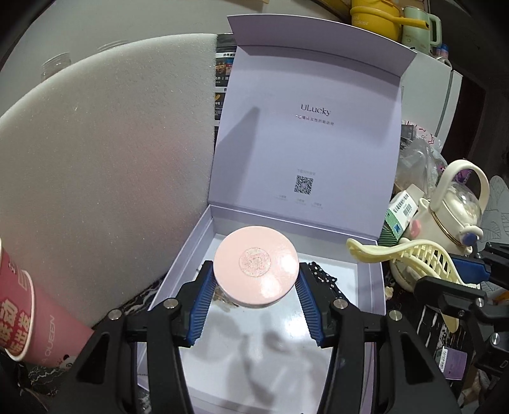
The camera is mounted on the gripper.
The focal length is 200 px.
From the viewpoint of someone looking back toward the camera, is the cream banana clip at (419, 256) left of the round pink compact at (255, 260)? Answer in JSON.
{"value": "yes"}
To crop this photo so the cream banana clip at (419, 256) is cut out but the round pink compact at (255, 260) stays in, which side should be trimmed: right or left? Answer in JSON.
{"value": "right"}
